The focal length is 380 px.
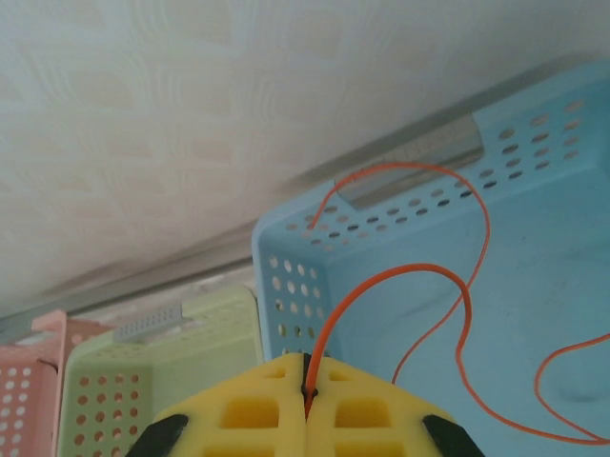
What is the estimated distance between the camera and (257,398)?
0.071 m

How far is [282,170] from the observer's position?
0.862ft

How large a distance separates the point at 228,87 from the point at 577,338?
227 millimetres

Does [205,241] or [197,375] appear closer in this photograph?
[197,375]

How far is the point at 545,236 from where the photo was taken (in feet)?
0.736

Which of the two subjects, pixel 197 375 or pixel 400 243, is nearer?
pixel 400 243

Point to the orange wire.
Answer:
(411, 269)

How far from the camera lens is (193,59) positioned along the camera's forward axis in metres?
0.164

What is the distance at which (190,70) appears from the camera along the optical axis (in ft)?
0.556

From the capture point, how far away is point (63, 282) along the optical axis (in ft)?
1.491

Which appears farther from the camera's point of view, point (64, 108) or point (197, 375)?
point (197, 375)

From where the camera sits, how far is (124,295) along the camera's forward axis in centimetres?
44.9

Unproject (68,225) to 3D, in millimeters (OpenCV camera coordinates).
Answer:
(-195, -5, 307)

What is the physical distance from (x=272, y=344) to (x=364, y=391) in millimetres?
151

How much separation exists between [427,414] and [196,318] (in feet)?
0.745

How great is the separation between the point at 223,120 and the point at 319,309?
144 mm

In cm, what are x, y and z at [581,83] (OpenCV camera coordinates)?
(12.2, -6.5, 16.4)

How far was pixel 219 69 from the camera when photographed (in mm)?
171
